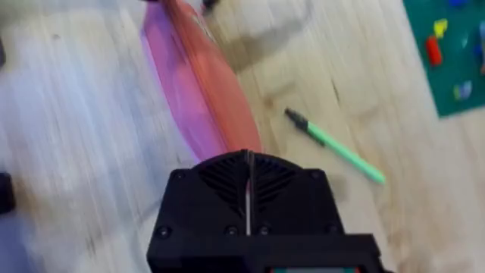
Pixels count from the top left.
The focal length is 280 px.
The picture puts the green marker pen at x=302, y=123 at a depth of 34 cm.
